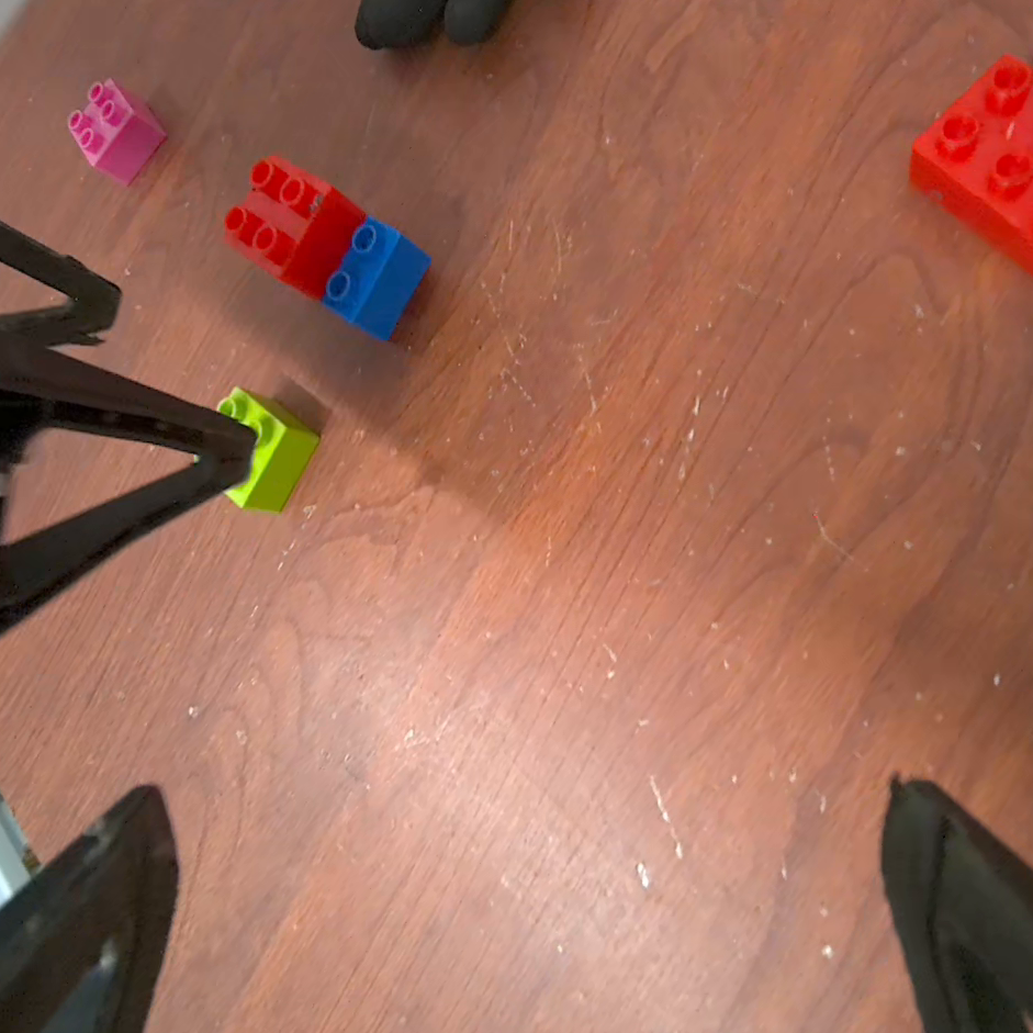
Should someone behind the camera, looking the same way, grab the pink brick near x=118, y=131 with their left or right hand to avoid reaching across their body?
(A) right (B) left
B
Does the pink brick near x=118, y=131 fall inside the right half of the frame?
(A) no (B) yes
A
